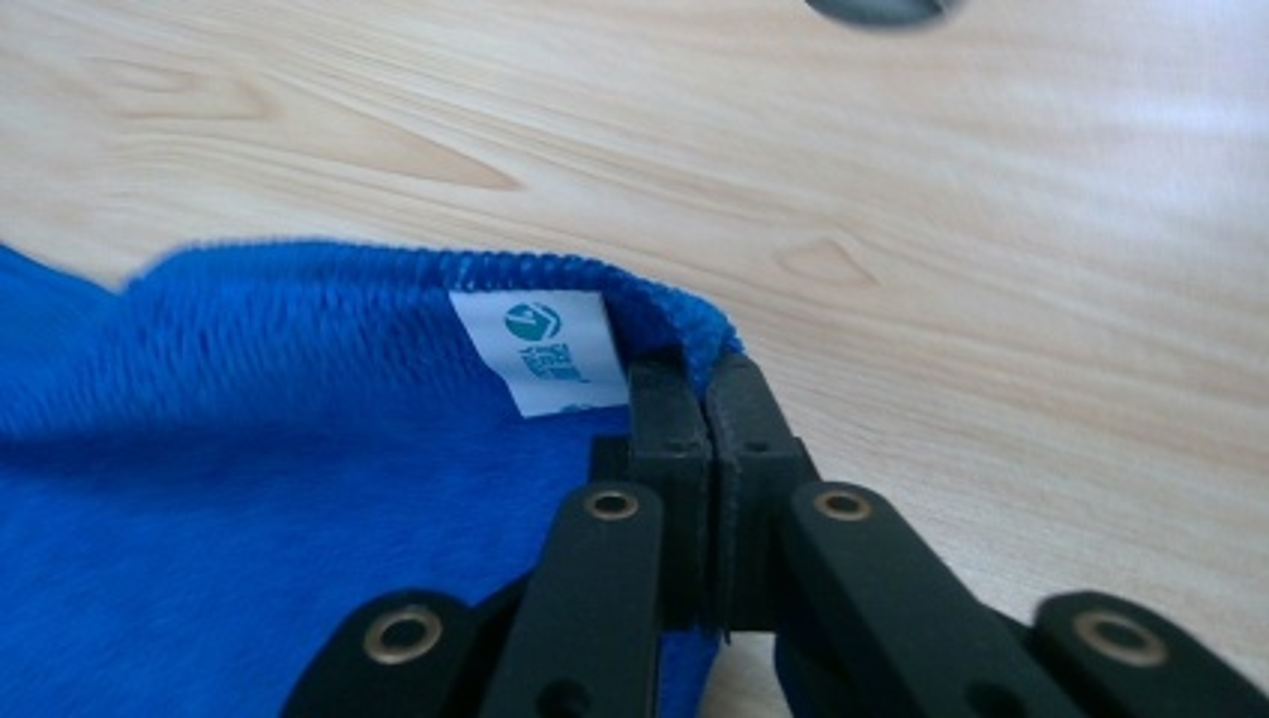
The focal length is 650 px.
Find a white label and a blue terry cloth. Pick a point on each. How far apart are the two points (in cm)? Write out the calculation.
White label: at (540, 333), depth ≈ 10.8 cm
Blue terry cloth: at (276, 459), depth ≈ 11.2 cm
Offset across the image ≈ 5.1 cm
Depth offset = 11.2 - 10.8 = 0.4 cm
Distance = sqrt(offset across the image^2 + depth offset^2) = sqrt(5.1^2 + 0.4^2) = 5.1 cm
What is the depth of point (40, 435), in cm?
11.3
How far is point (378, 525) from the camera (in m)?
0.104
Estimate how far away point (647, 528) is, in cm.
6.6
